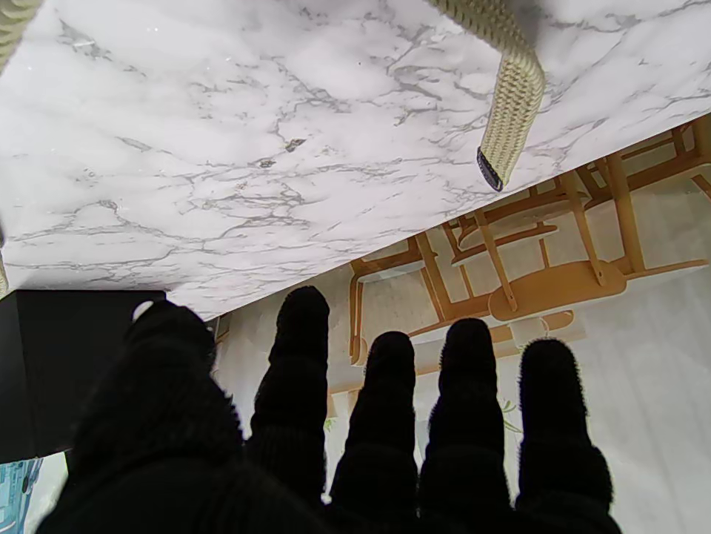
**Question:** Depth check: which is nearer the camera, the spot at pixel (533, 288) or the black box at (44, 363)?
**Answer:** The black box at (44, 363) is closer.

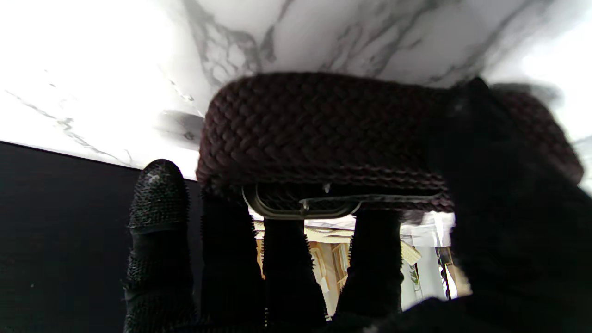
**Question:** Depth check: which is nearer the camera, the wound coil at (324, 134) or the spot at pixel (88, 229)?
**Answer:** The wound coil at (324, 134) is closer.

